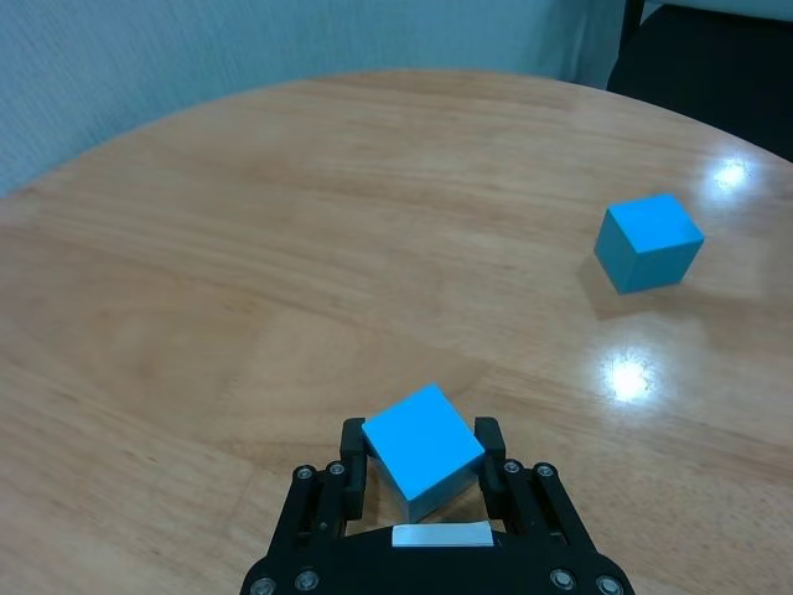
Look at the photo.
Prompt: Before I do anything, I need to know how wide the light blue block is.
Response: About 30 millimeters, judging by the image.

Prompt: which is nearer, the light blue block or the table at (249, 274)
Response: The light blue block, I think.

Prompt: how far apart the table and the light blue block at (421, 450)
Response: My estimate is 149 millimeters.

